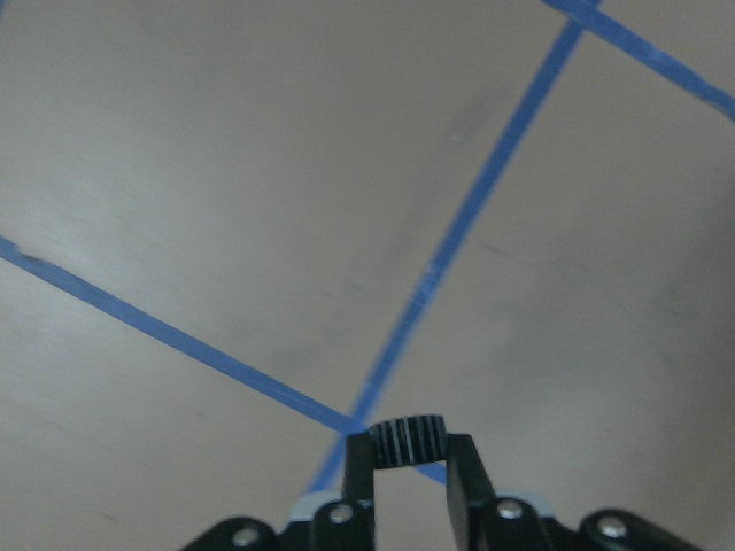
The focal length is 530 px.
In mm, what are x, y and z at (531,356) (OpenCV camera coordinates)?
(86, 43, 284)

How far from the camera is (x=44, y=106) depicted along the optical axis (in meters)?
0.26

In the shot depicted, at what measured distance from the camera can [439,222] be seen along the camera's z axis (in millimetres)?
272

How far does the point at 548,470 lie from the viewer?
11.61 inches

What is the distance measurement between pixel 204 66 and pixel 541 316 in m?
0.21

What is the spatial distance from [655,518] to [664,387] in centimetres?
7.8

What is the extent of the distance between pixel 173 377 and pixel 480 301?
0.17 m

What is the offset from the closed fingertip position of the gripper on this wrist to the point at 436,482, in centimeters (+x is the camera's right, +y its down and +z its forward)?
(2.5, 5.7, 13.5)

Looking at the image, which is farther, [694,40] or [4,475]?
[4,475]

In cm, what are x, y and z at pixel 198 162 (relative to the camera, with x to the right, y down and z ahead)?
(-8.5, -5.6, 26.5)

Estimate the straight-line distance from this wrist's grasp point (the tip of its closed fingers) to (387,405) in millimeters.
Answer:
128

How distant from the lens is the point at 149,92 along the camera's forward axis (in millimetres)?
259

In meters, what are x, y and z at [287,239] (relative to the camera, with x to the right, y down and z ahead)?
(-0.042, -0.018, 0.272)

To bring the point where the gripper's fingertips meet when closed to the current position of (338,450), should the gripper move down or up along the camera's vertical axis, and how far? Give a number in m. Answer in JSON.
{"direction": "down", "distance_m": 0.038}

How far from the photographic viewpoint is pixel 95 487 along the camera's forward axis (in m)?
0.29

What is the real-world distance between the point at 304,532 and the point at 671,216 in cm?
24.8

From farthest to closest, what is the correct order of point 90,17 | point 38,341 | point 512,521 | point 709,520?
point 709,520 → point 38,341 → point 90,17 → point 512,521

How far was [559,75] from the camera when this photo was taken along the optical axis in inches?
10.29

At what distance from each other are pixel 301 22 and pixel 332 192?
0.267 ft

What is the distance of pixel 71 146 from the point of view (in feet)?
0.86

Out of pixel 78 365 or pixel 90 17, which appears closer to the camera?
pixel 90 17

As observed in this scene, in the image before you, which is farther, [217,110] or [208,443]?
[208,443]

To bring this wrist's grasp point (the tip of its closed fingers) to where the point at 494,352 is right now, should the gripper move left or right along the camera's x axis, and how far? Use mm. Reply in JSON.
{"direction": "right", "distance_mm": 54}

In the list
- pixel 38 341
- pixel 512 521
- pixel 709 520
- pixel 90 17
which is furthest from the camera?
pixel 709 520

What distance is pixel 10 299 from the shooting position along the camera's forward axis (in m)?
0.27

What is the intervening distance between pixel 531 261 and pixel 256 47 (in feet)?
0.57

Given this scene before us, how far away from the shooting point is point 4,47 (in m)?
0.25
